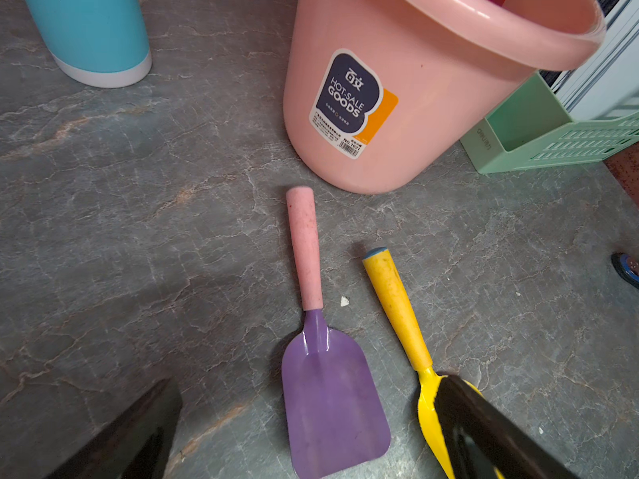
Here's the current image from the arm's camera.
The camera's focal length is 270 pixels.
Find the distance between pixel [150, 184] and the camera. 0.230 meters
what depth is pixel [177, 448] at 0.170 meters
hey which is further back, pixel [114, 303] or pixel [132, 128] Pixel [132, 128]
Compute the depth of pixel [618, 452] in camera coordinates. 0.281 meters
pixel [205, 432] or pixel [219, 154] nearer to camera Pixel [205, 432]
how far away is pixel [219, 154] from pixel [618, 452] 0.484 meters
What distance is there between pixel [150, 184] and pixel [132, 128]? 0.061 meters
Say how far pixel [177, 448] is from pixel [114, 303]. 0.102 meters
